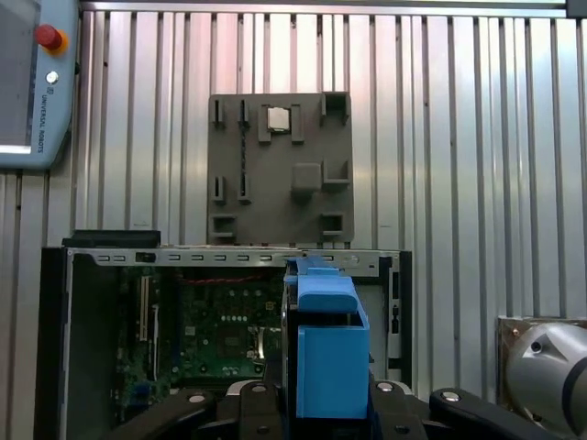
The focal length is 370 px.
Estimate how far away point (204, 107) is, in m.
0.54
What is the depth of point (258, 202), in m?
0.52
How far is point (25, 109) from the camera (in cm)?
49.9
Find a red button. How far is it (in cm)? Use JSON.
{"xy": [48, 37], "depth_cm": 47.7}
